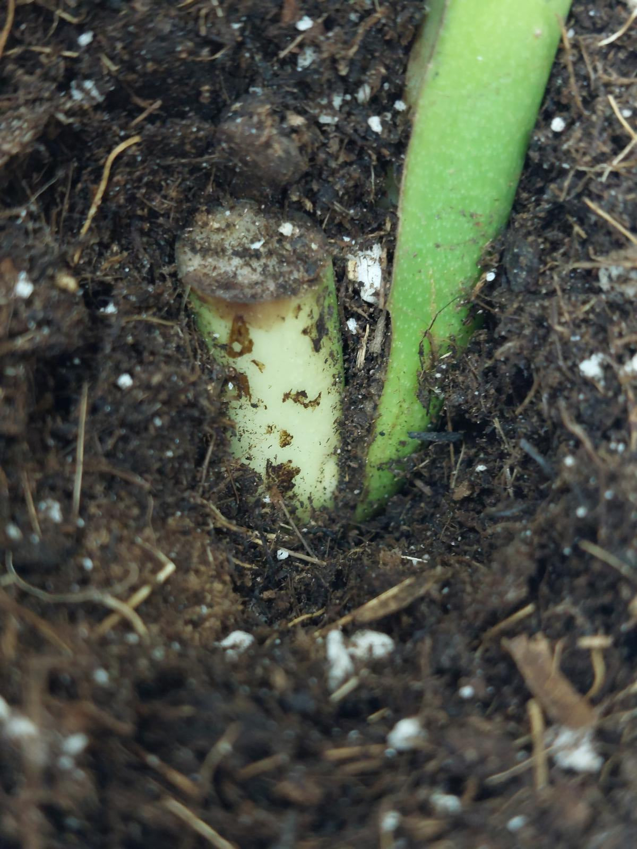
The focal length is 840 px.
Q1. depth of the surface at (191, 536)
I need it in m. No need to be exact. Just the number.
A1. 0.09

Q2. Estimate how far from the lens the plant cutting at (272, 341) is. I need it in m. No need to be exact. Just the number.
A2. 0.10

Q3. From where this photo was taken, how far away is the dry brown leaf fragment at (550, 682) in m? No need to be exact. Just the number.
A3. 0.08

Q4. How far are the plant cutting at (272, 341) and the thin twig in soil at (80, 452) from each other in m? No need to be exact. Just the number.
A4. 0.03

